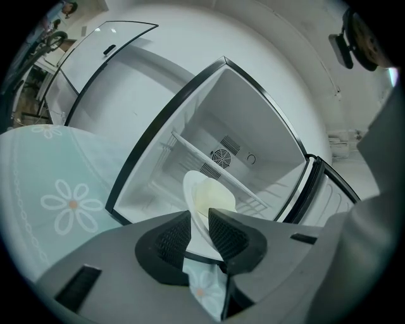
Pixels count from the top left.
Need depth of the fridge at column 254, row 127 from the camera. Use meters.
Approximately 0.289 m.
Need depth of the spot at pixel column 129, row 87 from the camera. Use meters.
Approximately 0.652 m.
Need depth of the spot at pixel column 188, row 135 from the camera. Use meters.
Approximately 0.361 m.
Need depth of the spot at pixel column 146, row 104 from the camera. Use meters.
Approximately 0.697 m.
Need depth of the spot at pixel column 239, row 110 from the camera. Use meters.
Approximately 0.265 m.
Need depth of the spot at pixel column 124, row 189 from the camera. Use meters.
Approximately 0.157 m.
